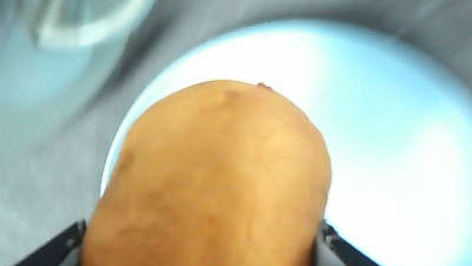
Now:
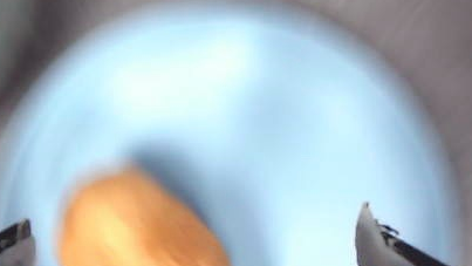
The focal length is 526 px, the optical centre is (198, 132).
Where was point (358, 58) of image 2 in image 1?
[435, 81]
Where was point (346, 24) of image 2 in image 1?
[426, 39]
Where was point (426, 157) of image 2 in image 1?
out of view
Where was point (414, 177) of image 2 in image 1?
out of view
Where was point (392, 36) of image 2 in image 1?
[471, 53]
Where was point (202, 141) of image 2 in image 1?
hidden
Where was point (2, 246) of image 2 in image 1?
on the gripper
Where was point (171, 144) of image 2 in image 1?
hidden
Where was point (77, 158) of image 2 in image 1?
hidden
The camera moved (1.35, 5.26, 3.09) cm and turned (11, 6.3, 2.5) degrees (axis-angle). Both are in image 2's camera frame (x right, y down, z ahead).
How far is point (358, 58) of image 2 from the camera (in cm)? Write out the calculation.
Match in image 1: (435, 81)
Lens distortion: small
Without the rotation = (435, 81) rotated by (-11, -6.3, -2.5) degrees = (368, 174)
Disparity in y = 174 − 58 = 116 px
Pixels from centre = 174 − 132 = 42 px
Depth = (focal length × move down − pixels from centre × move ahead) ÷ disparity = (526 × 5.26 − 42 × 3.09) ÷ 116 = (2766.76 − 129.78) ÷ 116 = 2636.98 ÷ 116 = 22.7 cm
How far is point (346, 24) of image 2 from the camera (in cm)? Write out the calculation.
Match in image 1: (426, 39)
Lens distortion: small
Without the rotation = (426, 39) rotated by (-11, -6.3, -2.5) degrees = (355, 135)
Disparity in y = 135 − 24 = 111 px
Pixels from centre = 135 − 132 = 3 px
Depth = (focal length × move down − pixels from centre × move ahead) ÷ disparity = (526 × 5.26 − 3 × 3.09) ÷ 111 = (2766.76 − 9.27) ÷ 111 = 2757.49 ÷ 111 = 24.8 cm
